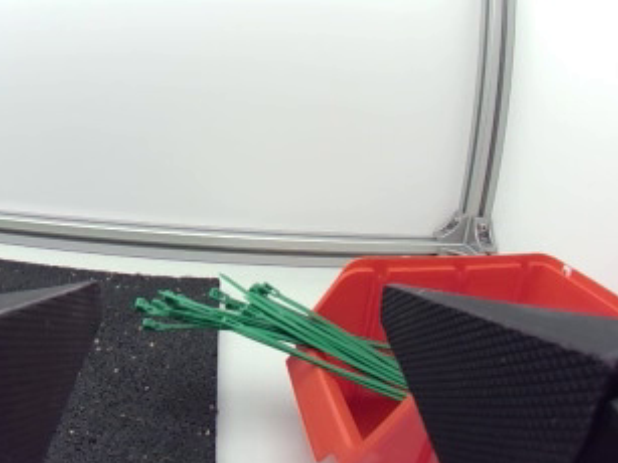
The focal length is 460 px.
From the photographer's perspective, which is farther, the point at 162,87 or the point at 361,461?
the point at 162,87

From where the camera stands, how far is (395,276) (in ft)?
1.111

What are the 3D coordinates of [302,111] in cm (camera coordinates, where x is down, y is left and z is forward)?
(-16.2, 0.7, 60.7)

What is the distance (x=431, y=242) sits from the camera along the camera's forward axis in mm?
660

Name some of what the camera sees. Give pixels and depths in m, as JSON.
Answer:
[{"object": "red box", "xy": [383, 459], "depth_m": 0.219}]

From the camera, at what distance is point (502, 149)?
2.027 feet

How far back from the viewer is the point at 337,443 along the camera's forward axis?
0.231m

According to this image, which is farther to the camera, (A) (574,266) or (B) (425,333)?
(A) (574,266)

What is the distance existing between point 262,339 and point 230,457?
8.9 cm

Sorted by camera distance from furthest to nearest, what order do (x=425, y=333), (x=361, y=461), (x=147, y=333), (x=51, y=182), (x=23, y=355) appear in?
(x=51, y=182) → (x=147, y=333) → (x=361, y=461) → (x=425, y=333) → (x=23, y=355)

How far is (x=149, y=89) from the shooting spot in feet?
1.841

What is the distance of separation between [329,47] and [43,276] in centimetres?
46.6

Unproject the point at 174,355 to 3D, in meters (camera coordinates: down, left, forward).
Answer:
(0.109, 0.113, 0.373)

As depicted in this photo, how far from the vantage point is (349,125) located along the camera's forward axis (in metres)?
0.624

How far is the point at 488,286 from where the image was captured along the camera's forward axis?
0.359m

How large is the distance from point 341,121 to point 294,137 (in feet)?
0.225

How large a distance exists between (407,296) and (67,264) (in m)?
0.531

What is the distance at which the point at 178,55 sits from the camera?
1.813 ft
